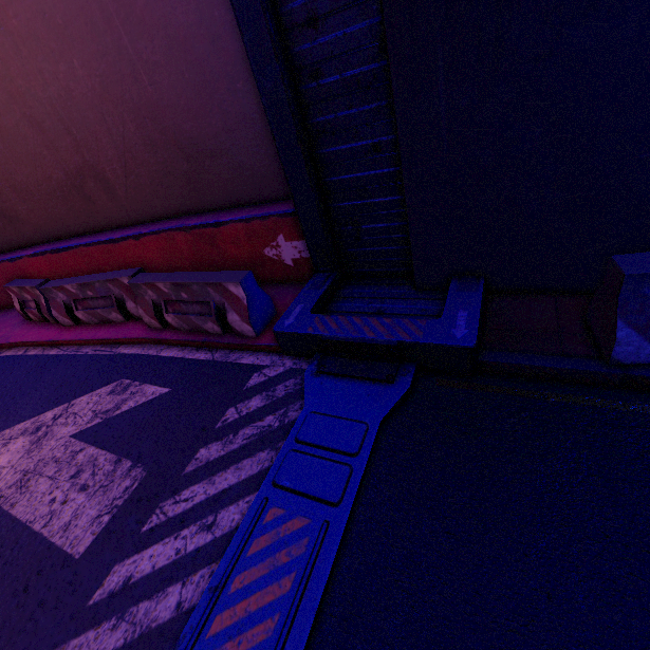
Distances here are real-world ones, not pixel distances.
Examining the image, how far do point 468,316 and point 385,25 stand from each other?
115 inches

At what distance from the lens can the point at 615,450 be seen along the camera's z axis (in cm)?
271

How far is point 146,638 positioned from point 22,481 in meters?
2.87

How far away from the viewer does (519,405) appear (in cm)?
323

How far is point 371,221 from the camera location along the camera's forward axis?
474cm

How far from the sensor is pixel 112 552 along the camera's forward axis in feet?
10.3

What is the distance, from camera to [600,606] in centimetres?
206

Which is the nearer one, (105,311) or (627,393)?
(627,393)

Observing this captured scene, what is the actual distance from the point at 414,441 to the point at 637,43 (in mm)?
3650

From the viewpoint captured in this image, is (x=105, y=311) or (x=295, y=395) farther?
(x=105, y=311)

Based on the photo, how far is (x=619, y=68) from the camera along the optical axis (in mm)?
2685

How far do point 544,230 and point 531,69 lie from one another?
1.53 m

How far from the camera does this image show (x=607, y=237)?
136 inches

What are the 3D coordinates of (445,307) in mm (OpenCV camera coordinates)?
(1407, -211, 3954)

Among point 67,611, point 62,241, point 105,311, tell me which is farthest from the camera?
point 62,241

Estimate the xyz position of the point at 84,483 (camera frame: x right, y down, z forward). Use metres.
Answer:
(-2.74, 1.80, 3.86)

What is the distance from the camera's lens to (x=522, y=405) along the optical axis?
3217mm

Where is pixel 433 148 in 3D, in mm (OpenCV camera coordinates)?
(1147, -1863, 3555)

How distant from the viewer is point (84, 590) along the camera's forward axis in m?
2.93

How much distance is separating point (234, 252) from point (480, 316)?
4.29 meters

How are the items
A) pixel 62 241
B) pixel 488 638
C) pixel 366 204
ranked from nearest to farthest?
pixel 488 638 < pixel 366 204 < pixel 62 241

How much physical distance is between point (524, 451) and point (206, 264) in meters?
5.88

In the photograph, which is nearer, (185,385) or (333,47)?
(333,47)
